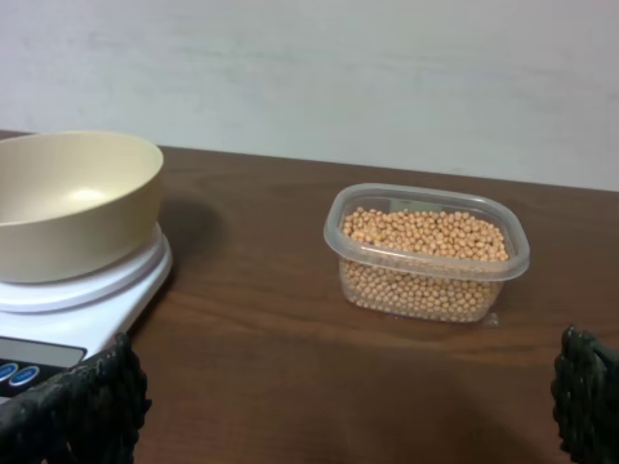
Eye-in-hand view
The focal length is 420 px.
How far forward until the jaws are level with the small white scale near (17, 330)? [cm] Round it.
16 centimetres
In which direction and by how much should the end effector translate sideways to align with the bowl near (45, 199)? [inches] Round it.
left: 11 inches
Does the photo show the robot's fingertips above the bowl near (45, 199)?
no
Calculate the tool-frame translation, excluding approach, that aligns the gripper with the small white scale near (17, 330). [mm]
left: 229 millimetres, down: 114 millimetres
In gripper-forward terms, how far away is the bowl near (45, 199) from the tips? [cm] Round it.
28 centimetres
